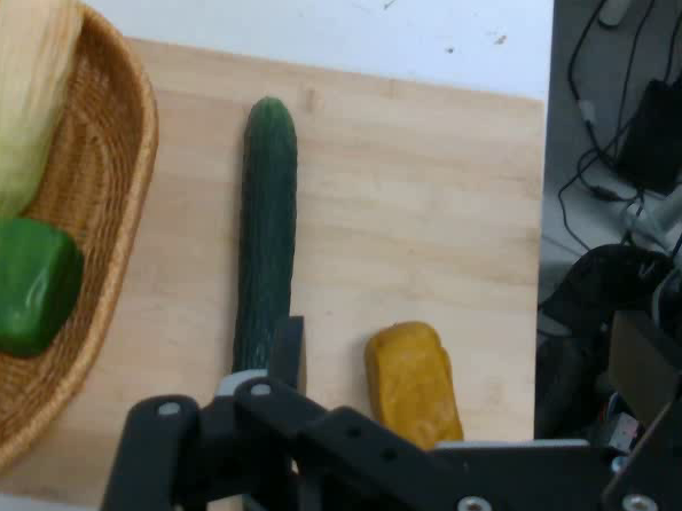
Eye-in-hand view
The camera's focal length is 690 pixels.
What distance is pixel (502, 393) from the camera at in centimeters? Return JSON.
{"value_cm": 46.7}
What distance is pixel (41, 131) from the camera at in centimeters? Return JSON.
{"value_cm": 45.8}
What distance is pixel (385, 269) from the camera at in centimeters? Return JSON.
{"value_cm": 49.5}
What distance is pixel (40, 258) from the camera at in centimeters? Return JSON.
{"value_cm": 41.7}
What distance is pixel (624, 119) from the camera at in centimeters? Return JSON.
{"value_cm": 151.2}
